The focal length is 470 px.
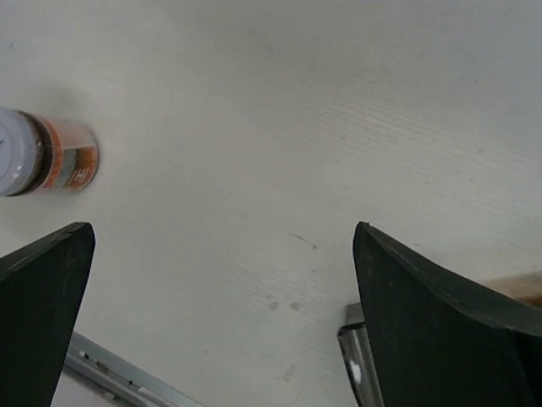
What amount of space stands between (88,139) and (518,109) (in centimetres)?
32.2

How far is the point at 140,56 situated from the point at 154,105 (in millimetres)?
43

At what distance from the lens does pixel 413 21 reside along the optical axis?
1.082ft

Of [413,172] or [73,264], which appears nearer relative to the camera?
[73,264]

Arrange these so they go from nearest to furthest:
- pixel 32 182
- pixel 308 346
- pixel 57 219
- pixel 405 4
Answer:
pixel 32 182 → pixel 405 4 → pixel 308 346 → pixel 57 219

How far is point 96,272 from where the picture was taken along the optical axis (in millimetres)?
384

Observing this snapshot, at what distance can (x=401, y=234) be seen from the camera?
13.41 inches

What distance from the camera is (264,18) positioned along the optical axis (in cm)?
34.7

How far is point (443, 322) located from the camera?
8.9cm

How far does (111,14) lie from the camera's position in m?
0.368

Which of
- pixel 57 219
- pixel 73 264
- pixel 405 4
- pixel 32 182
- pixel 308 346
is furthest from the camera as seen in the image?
pixel 57 219

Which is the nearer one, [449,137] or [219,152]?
[449,137]

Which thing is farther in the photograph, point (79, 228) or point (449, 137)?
point (449, 137)

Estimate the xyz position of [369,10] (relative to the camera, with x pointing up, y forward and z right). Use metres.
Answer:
(0.141, 0.334, 0.072)

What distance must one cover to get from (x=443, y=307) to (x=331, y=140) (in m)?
0.265

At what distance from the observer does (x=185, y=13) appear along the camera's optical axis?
1.173ft

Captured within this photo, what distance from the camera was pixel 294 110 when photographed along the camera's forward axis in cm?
34.8

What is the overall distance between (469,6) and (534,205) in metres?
0.144

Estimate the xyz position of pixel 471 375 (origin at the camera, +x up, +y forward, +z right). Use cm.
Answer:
(-2.8, 7.9, 3.3)

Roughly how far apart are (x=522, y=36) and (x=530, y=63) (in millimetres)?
19

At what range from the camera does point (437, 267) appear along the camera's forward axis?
4.32 inches

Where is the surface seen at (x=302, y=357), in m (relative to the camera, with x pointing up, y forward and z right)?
(-0.117, 0.358, 0.023)

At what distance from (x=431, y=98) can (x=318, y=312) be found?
0.577ft
